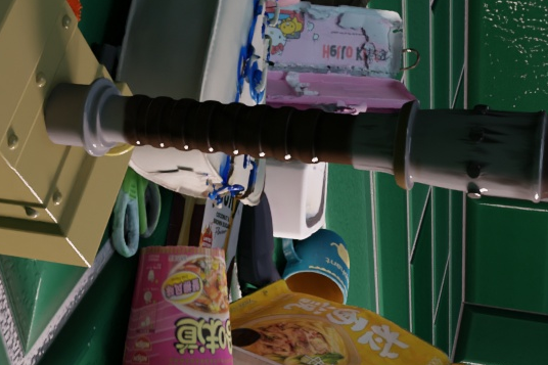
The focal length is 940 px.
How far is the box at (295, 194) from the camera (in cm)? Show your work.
Edges: (295, 162), (295, 240)
Actual size ≈ 9.2 cm
Size in pixels = 240 − 162 = 78 px
Distance = focal length × actual size / size in pixels = 940 × 9.2 / 78 = 110.9 cm
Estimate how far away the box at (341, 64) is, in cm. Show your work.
Edges: (268, 57), (417, 57)
Actual size ≈ 15.7 cm
Size in pixels = 417 − 268 = 149 px
Distance = focal length × actual size / size in pixels = 940 × 15.7 / 149 = 99.0 cm
